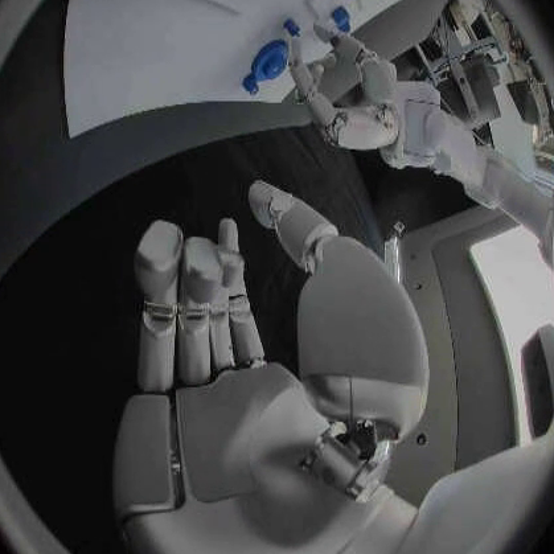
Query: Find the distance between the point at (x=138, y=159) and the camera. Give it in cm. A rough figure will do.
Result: Around 18 centimeters
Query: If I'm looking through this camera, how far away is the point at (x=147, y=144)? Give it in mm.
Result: Around 175 millimeters
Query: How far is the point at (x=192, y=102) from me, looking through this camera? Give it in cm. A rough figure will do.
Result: Around 17 centimeters
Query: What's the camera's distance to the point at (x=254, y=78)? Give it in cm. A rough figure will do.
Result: Around 19 centimeters
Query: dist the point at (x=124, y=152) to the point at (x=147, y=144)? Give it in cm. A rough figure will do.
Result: Around 3 centimeters
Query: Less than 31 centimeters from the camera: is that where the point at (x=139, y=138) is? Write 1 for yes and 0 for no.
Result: 1
